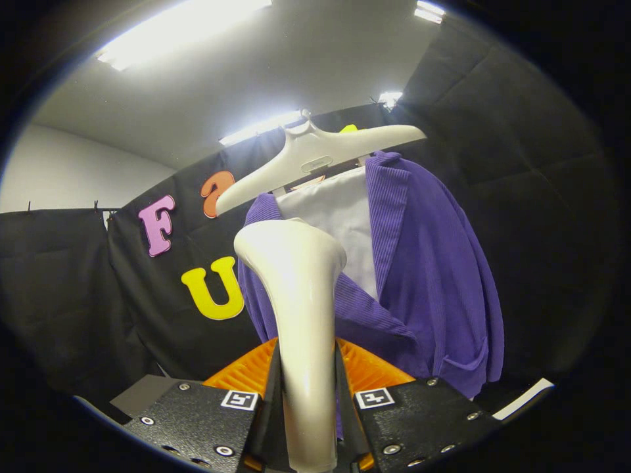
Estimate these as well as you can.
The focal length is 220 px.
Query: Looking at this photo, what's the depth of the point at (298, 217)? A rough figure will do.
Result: approximately 29 centimetres
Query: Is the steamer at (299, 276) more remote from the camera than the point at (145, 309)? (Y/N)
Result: N
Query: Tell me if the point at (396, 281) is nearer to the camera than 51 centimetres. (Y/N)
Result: Y
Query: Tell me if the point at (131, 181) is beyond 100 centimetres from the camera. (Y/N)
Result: Y
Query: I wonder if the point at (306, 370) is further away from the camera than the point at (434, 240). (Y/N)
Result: N
